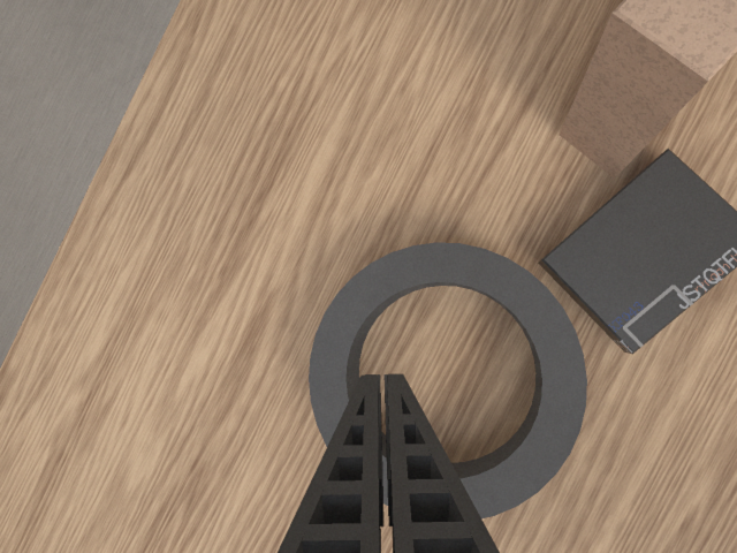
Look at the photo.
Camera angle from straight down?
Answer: 13°.
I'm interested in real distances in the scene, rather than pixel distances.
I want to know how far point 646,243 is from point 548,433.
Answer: 3 in.
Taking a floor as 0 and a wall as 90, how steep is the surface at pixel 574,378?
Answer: 0°.
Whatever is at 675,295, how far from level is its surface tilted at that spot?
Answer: 0°.
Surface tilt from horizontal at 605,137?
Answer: 90°.
